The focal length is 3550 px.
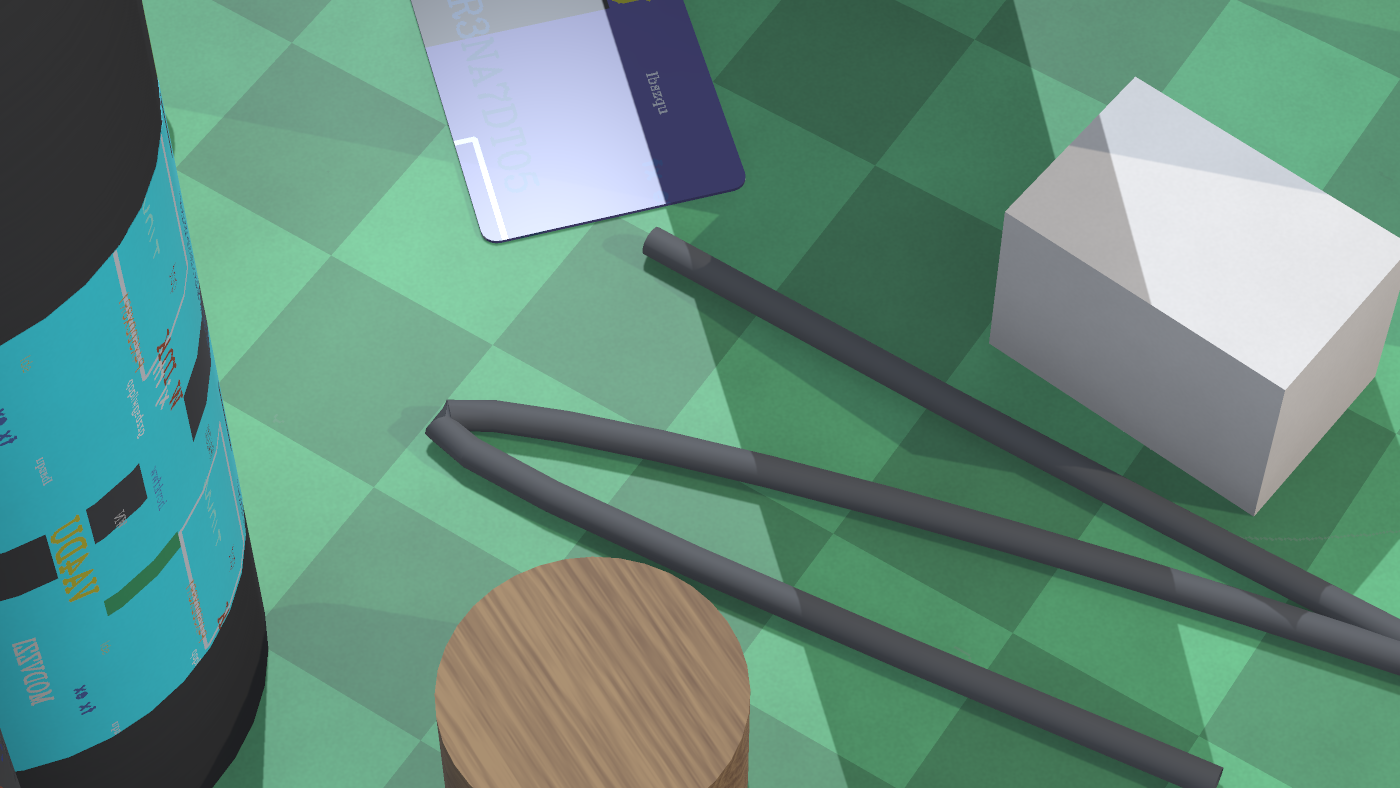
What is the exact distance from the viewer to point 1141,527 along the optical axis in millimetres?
661

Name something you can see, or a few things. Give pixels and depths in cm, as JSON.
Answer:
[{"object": "block", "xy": [1194, 293], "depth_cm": 63.9}]

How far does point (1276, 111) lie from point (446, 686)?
0.222 metres

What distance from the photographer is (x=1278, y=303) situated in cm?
63.8

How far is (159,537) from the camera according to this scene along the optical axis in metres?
0.562

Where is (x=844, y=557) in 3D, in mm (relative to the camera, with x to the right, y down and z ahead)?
(27, 30, 658)

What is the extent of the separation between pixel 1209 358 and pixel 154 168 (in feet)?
0.696

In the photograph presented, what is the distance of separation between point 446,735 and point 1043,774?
11.0cm

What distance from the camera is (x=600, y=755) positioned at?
1.961 ft

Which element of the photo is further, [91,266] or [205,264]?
[205,264]

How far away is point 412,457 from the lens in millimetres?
670

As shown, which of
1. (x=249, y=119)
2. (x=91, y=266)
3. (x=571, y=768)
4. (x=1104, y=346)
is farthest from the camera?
(x=249, y=119)

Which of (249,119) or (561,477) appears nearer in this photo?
(561,477)

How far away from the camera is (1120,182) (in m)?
0.653

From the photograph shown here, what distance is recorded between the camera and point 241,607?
0.614m

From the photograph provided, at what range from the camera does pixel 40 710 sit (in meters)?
0.575

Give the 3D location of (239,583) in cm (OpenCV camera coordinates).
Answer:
(-7.9, 3.3, 60.9)

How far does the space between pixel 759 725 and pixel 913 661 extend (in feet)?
0.099
